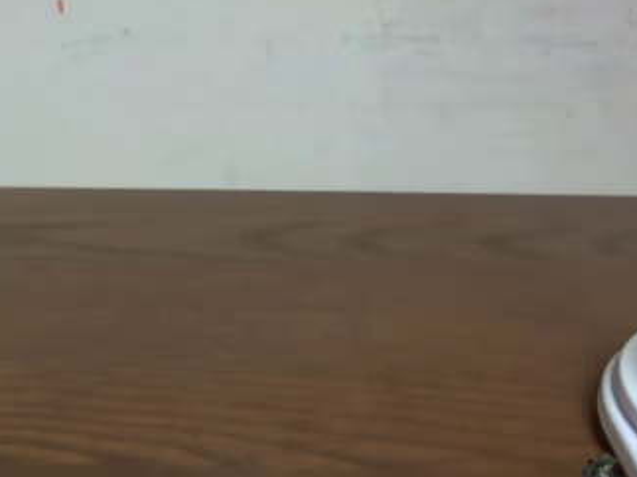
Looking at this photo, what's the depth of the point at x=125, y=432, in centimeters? 32.5 centimeters.
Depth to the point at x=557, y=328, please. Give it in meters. 0.430 meters.
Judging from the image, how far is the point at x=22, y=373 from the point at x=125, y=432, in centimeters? 8.4 centimeters.
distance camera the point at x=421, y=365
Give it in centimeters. 38.8 centimeters.
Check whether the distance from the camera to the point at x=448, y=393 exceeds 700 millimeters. No.
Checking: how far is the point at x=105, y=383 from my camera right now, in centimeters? 35.8 centimeters.
